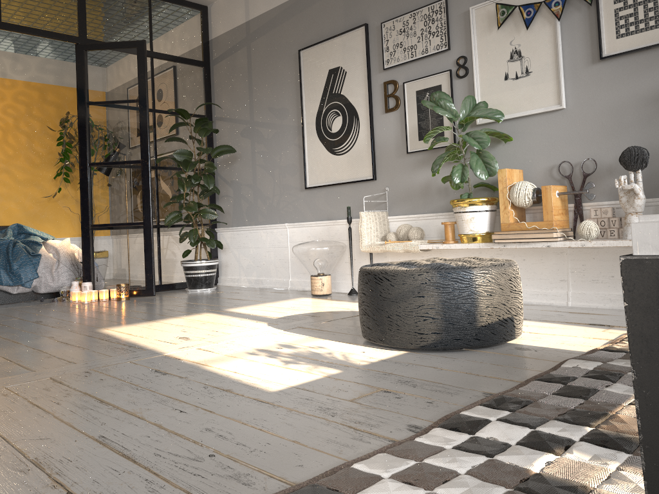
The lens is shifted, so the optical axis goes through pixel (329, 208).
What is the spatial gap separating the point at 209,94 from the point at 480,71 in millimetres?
3281

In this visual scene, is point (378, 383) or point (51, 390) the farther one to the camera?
point (51, 390)

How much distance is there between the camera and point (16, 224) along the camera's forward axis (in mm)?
5618

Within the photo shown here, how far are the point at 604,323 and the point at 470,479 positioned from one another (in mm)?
1959

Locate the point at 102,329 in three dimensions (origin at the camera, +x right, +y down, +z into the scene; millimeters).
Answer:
(-1324, 710, 3322)

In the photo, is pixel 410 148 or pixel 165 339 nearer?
pixel 165 339

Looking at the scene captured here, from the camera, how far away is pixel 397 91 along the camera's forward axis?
428 centimetres

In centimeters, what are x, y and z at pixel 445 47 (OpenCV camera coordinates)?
(80, -111, 395)

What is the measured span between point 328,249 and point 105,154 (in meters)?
2.31

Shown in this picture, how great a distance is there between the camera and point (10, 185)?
280 inches

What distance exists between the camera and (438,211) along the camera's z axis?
4.02 metres

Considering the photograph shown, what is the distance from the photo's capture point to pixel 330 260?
440 centimetres

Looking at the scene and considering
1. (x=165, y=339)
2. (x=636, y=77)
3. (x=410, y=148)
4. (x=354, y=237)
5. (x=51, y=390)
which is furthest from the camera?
(x=354, y=237)

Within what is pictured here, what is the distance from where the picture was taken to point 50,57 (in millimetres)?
7488

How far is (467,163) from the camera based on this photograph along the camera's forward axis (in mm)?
3622

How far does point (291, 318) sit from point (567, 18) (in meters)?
2.41

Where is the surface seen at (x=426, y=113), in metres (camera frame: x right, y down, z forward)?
(0.69, -0.68, 4.06)

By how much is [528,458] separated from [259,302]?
3.24 metres

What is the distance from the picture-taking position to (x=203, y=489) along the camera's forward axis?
3.78ft

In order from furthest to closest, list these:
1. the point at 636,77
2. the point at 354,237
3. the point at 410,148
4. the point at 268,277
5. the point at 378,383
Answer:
the point at 268,277 → the point at 354,237 → the point at 410,148 → the point at 636,77 → the point at 378,383

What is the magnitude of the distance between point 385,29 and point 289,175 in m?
1.57

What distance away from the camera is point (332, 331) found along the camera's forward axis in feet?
9.44

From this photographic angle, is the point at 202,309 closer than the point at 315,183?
Yes
